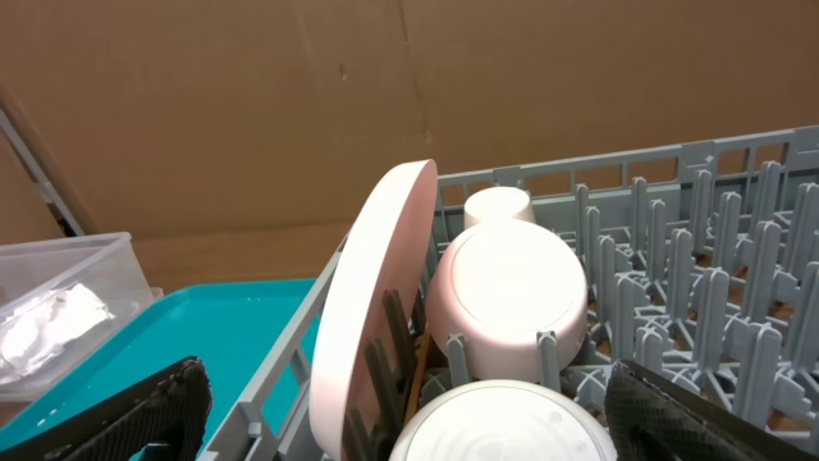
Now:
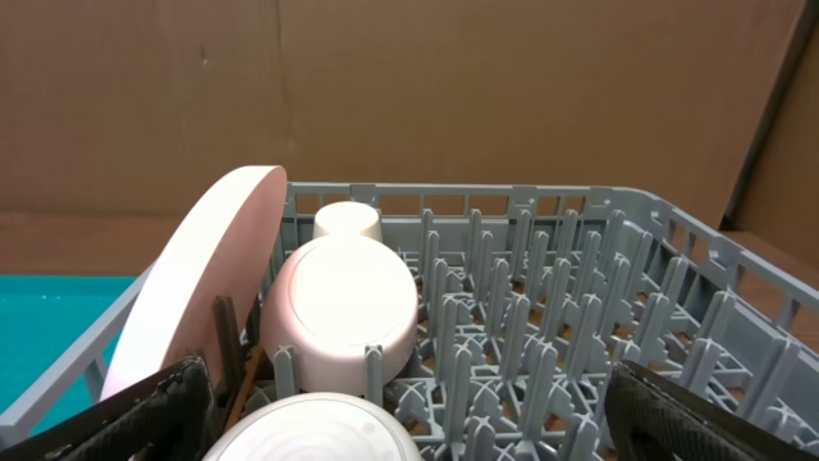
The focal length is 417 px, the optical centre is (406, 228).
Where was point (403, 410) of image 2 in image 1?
[582, 399]
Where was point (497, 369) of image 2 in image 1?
[690, 355]
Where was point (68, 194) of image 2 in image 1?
[252, 212]
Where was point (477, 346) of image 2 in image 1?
[662, 329]
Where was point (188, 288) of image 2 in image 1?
[369, 284]
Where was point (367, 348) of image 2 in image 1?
[539, 335]
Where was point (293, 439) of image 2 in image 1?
[478, 426]
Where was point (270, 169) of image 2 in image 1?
[424, 164]
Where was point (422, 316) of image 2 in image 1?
[590, 299]
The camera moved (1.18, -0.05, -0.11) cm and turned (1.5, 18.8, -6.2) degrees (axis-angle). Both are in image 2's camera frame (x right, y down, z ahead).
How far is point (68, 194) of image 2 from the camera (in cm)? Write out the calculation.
In image 1: (252, 212)
Lens distortion: small
Corrected for the turn = (252, 212) rotated by (-1.5, -18.8, 6.2) degrees = (71, 192)
Shift in x = 71 - 68 = 3 px, too small to triangulate
Estimated depth ~ 61.9 cm
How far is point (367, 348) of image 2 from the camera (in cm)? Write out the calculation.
In image 1: (539, 335)
Lens distortion: small
Corrected for the turn = (539, 335) rotated by (-1.5, -18.8, 6.2) degrees = (386, 348)
Shift in x = 386 - 367 = 19 px
Pixels from centre = 386 - 406 = -20 px
Depth = (focal length * move right - pixels from centre * move ahead) / shift = (417 * 1.18 - (-20) * (-0.11)) / 19 = (492.06 - 2.2) / 19 = 489.86 / 19 = 25.8 cm
